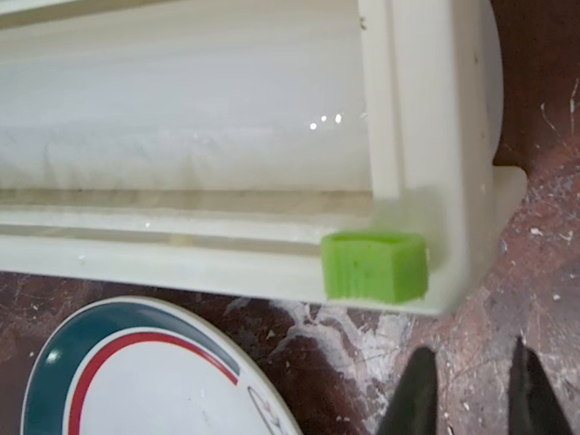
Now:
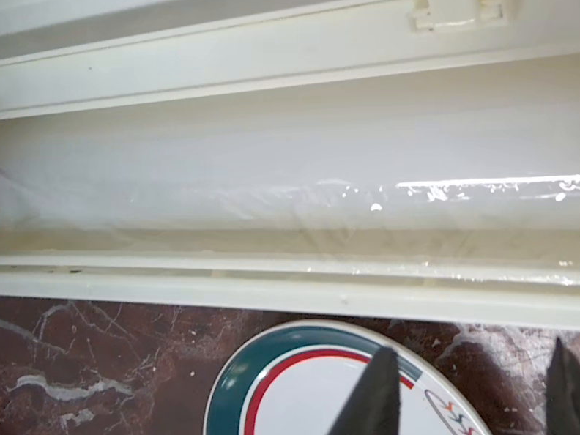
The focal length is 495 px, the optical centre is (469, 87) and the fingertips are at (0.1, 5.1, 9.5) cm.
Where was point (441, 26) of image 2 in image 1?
out of view
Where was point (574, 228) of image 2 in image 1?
[328, 178]
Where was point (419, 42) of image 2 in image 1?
out of view
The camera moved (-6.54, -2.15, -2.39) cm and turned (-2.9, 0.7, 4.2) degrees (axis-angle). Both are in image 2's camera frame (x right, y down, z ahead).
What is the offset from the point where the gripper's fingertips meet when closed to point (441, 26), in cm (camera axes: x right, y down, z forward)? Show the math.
Same point in image 1: out of view, so can't triangulate
Estimated depth ≈ 13.8 cm
Right of the camera = (x - centre x) · depth / focal length = (441 - 469) · 13.8 / 495 = -0.8 cm
Down from the camera = (y - centre y) · depth / focal length = (26 - 87) · 13.8 / 495 = -1.7 cm
Offset = (right, down, depth) - fingertips = (-0.8, -1.7, 13.8) - (0.1, 5.1, 9.5) = (-0.9, -6.8, 4.3) cm
Between the fingers? no
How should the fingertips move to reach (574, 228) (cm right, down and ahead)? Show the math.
Same point in image 1: (328, 178)
Lens distortion: small
Corrected for the turn = (328, 178) rotated by (2.9, -0.7, -4.2) degrees = (329, 163)
Parallax in x = 329 - 574 = -245 px
Pixels from centre = 329 - 469 = -140 px
Depth = (focal length · move right - pixels from centre · move ahead) / parallax = (495 · (-6.54) - (-140) · (-2.39)) / (-245) = (-3237.3 - 334.6) / (-245) = -3571.9 / (-245) = 14.6 cm
Right of the camera ≈ 3.1 cm
Down from the camera ≈ 3.9 cm
Offset = (right, down, depth) - fingertips = (3.1, 3.9, 14.6) - (0.1, 5.1, 9.5) = (3.0, -1.2, 5.1) cm
Between the fingers? no
